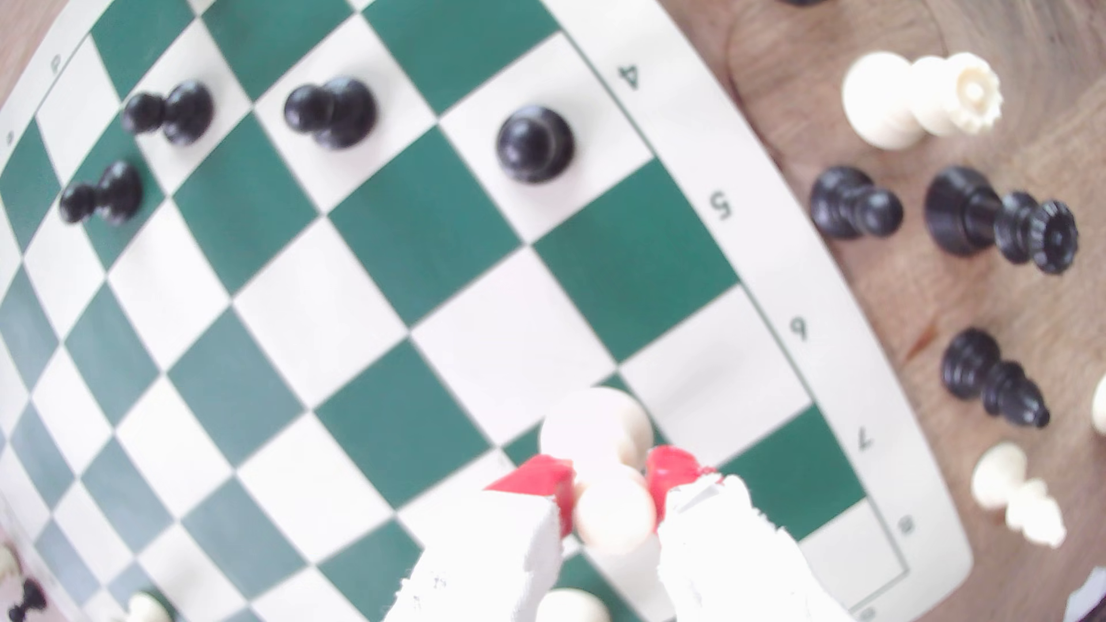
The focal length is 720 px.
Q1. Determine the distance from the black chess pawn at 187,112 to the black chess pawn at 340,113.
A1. approx. 0.048 meters

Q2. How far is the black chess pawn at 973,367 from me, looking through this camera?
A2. approx. 0.162 meters

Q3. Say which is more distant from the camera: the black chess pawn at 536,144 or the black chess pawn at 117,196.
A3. the black chess pawn at 117,196

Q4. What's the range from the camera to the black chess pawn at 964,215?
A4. approx. 0.150 meters

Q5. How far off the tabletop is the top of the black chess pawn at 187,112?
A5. approx. 0.031 meters

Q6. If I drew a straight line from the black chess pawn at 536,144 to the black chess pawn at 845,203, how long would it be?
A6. approx. 0.073 meters

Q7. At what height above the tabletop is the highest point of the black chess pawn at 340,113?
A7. approx. 0.031 meters

